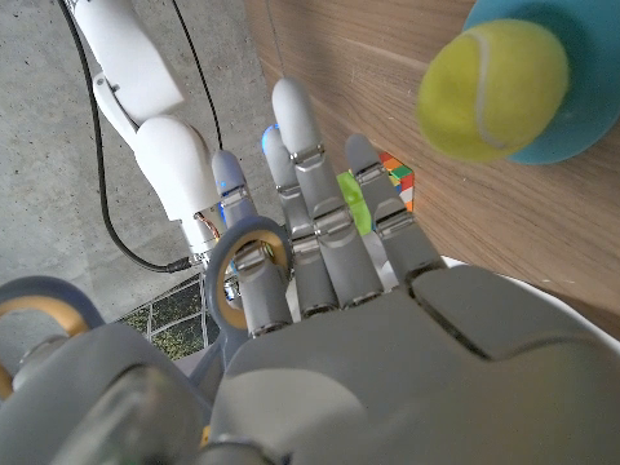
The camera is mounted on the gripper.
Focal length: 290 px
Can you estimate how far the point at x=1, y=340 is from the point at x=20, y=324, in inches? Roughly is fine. 4 inches
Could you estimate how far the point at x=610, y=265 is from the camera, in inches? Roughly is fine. 8 inches
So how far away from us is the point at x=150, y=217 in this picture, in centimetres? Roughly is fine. 92 centimetres
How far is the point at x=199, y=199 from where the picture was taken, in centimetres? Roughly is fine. 31 centimetres
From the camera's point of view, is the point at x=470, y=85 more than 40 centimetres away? No
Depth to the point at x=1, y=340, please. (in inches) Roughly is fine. 37 inches
